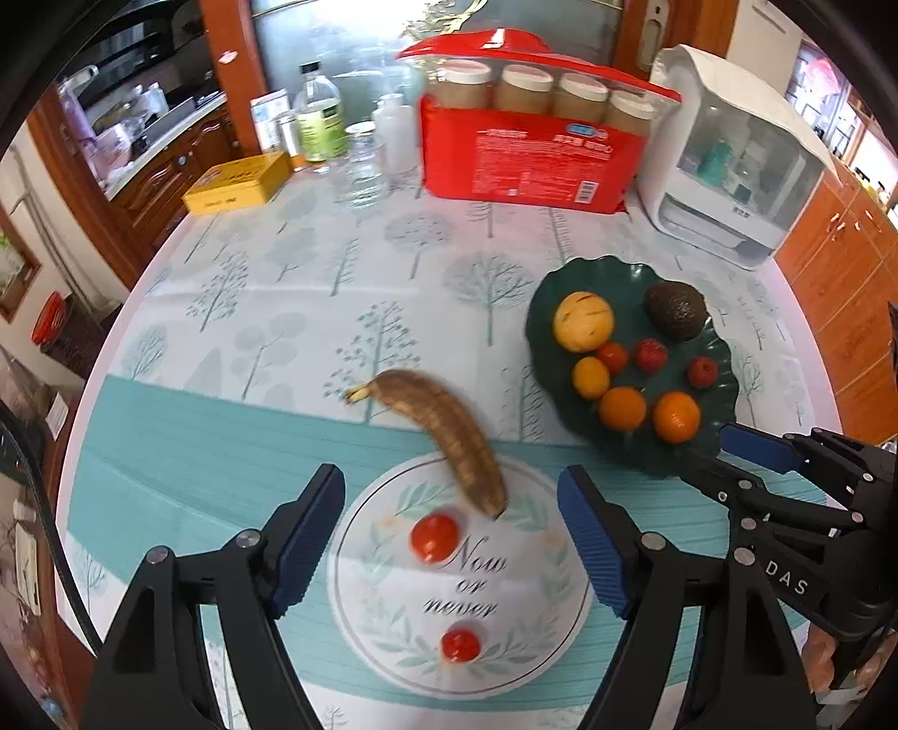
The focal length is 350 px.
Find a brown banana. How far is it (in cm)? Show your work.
Position in the image: (442, 434)
Edges: (375, 377), (506, 484)
Size in pixels = √((506 − 375)² + (484 − 377)²) = 169 px
Actual size ≈ 13.0 cm
Distance = focal length × actual size ÷ size in pixels = 350 × 13.0 ÷ 169 = 26.9 cm
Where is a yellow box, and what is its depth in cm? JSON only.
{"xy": [238, 182], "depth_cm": 40.2}
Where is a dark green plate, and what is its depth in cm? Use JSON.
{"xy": [724, 359], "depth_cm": 28.5}
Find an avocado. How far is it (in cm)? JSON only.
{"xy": [676, 309], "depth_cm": 28.4}
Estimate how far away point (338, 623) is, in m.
0.21
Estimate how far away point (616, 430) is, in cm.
26.1
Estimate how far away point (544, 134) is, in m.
0.31
